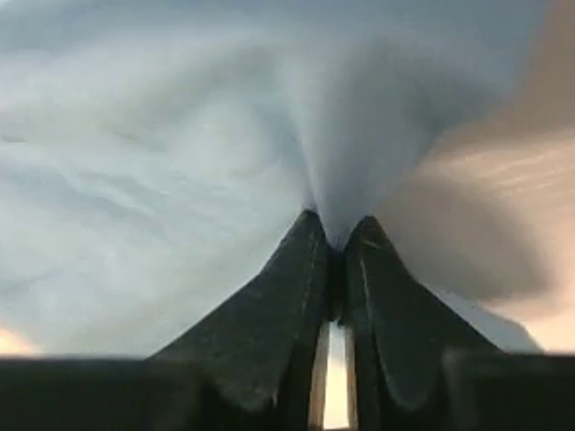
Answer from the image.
From the viewpoint of this photo, the surface at (x=102, y=164) is 18 centimeters away.
The camera is separated from the surface at (x=435, y=195) by 16 centimeters.
In terms of distance to the camera, between the surface at (x=186, y=264) and the surface at (x=365, y=178) the larger belongs to the surface at (x=186, y=264).
